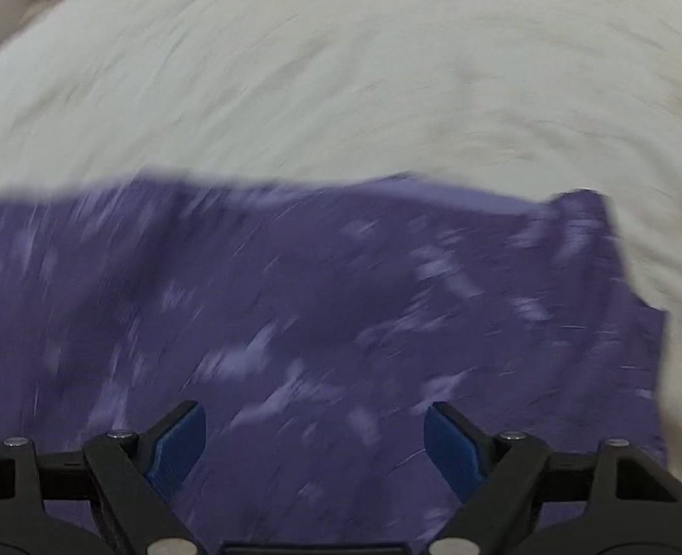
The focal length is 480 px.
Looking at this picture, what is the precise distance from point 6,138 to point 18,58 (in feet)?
1.145

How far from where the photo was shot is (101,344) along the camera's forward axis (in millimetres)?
266

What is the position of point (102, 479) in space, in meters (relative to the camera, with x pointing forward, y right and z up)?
(0.072, -0.042, -0.035)

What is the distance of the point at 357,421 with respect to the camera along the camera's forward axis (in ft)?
0.711

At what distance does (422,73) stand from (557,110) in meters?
0.139

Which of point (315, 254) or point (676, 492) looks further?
point (315, 254)

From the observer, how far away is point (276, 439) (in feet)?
0.709

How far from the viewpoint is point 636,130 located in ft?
1.149

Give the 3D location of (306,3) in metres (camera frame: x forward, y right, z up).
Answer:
(0.608, -0.045, 0.395)

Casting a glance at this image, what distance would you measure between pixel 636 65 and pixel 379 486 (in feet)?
1.713

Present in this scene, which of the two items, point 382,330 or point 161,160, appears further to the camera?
point 161,160

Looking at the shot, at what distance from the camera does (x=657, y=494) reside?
0.225 feet

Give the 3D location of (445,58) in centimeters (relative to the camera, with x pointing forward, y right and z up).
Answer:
(46.4, 11.2, 23.3)

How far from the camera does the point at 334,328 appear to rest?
0.836 feet

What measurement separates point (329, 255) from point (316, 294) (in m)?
0.028

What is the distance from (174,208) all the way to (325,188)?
110 millimetres

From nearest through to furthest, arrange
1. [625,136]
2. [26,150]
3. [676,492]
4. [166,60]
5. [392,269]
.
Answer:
[676,492]
[392,269]
[625,136]
[26,150]
[166,60]

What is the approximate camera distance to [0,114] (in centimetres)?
50.3

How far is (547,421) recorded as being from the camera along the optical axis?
19.8 cm

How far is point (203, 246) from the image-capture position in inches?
12.17

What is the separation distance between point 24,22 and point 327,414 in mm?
1818

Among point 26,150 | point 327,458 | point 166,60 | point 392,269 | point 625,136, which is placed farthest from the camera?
point 166,60

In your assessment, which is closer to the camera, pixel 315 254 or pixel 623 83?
pixel 315 254
